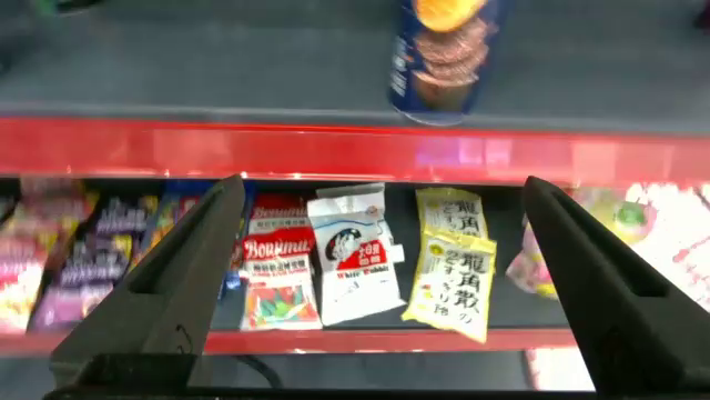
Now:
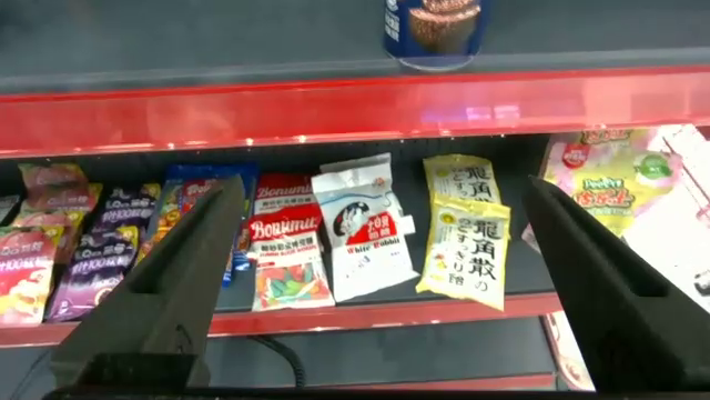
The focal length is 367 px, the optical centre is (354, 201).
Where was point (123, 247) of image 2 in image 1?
[116, 257]
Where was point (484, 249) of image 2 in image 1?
[469, 282]
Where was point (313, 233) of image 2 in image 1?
[305, 256]
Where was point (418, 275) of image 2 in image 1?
[405, 303]
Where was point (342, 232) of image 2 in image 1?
[333, 257]
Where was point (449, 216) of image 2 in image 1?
[438, 247]
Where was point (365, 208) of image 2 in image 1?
[357, 234]
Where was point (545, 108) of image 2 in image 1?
[530, 163]
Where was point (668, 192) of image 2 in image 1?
[643, 239]
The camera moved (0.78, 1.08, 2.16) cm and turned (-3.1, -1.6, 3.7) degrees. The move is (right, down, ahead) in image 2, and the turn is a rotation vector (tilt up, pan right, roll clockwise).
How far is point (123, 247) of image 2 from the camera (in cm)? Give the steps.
Match in image 1: (116, 257)
Lens distortion: small
With the camera's turn undone = (116, 257) rotated by (3.1, 1.6, -3.7) degrees = (135, 251)
Parallax in x = 135 - 123 = 12 px
Pixels from centre = 135 - 354 = -219 px
Depth = (focal length · move right - pixels from centre · move ahead) / parallax = (367 · 0.78 - (-219) · 2.16) / 12 = (286.26 - (-473.04)) / 12 = 759.3 / 12 = 63.3 cm
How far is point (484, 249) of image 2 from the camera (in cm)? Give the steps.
Match in image 1: (469, 282)
Lens distortion: small
With the camera's turn undone = (469, 282) rotated by (3.1, 1.6, -3.7) degrees = (484, 254)
Parallax in y = 254 - 249 = 5 px, too small to triangulate
Depth ≈ 59.9 cm
